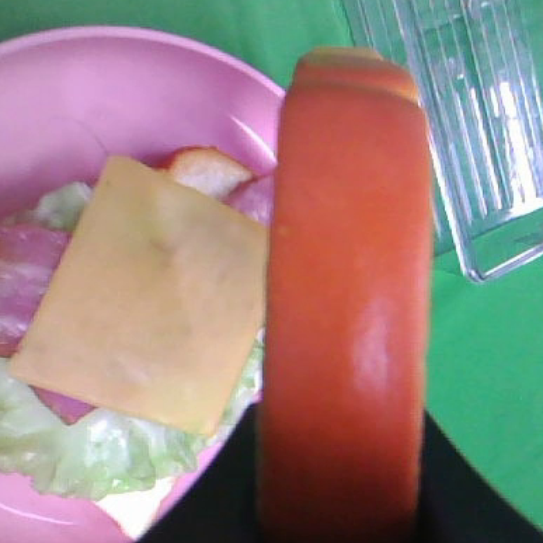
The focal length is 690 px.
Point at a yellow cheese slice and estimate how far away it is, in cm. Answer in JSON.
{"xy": [145, 326], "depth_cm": 25.1}
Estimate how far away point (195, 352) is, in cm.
26.2
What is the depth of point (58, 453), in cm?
24.3
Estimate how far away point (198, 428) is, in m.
0.267
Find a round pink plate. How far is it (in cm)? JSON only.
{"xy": [24, 117], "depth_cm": 25.4}
